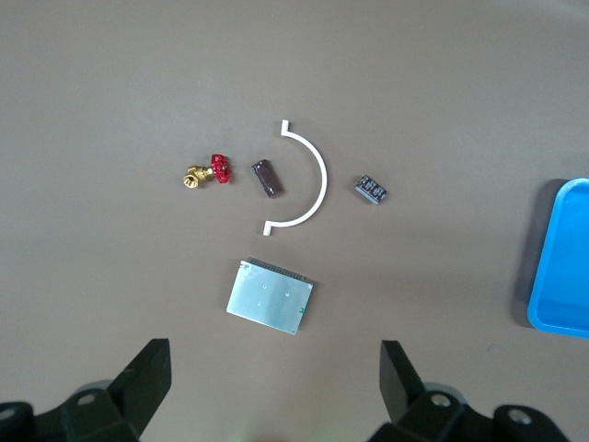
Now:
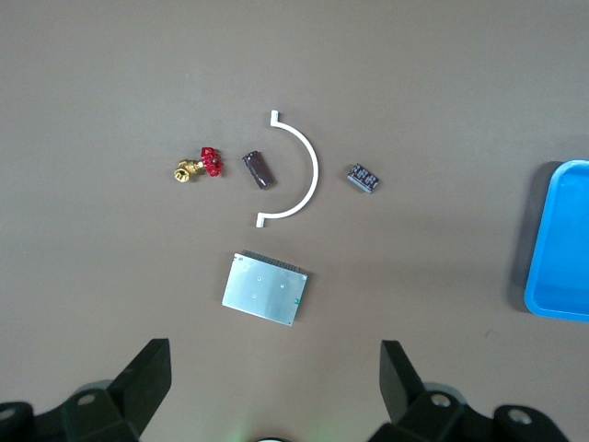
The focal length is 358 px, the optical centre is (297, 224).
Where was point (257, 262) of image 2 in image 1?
[263, 270]
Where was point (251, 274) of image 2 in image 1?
[257, 282]
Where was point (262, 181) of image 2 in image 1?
[271, 190]
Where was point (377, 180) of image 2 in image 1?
[385, 191]
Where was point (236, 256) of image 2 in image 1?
[243, 263]
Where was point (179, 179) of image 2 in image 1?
[188, 185]
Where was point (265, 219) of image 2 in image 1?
[272, 227]
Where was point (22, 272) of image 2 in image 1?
[26, 272]
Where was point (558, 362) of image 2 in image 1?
[559, 378]
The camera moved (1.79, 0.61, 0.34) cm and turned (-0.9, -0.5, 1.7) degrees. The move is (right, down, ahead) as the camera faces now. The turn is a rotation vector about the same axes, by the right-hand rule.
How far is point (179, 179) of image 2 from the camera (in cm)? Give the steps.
Same point in image 1: (188, 185)
Lens distortion: small
Without the rotation = (188, 185) rotated by (0.9, 0.5, -1.7) degrees = (190, 183)
Disparity in x = 190 − 179 = 11 px
Pixels from centre = 190 − 297 = -107 px
Depth = (focal length × move right − pixels from centre × move ahead) / disparity = (358 × 1.79 − (-107) × 0.34) / 11 = (640.82 − (-36.38)) / 11 = 677.2 / 11 = 61.6 cm
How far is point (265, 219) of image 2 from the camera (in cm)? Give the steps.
Same point in image 1: (272, 227)
Lens distortion: small
Without the rotation = (272, 227) rotated by (0.9, 0.5, -1.7) degrees = (275, 222)
Disparity in x = 275 − 265 = 10 px
Pixels from centre = 275 − 297 = -22 px
Depth = (focal length × move right − pixels from centre × move ahead) / disparity = (358 × 1.79 − (-22) × 0.34) / 10 = (640.82 − (-7.48)) / 10 = 648.3 / 10 = 64.8 cm
